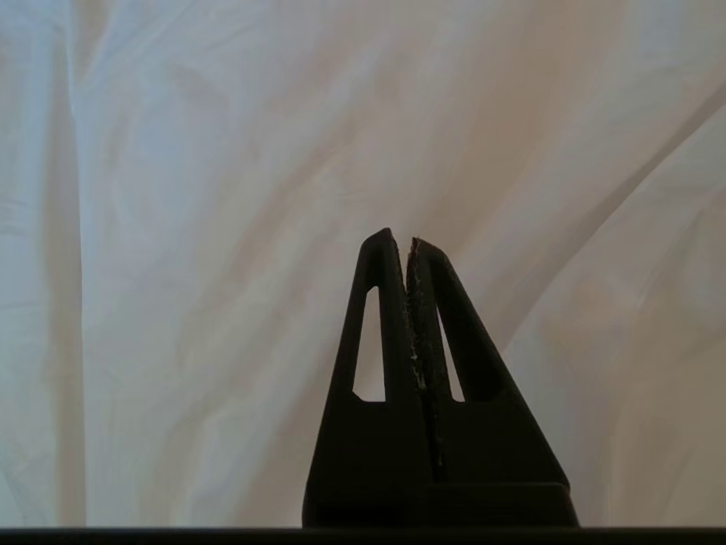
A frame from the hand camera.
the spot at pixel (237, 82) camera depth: 0.26 m.
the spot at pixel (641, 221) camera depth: 0.16 m.
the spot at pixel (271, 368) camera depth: 0.23 m.
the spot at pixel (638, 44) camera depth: 0.17 m.
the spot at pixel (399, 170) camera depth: 0.21 m.
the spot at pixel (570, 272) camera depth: 0.18 m.
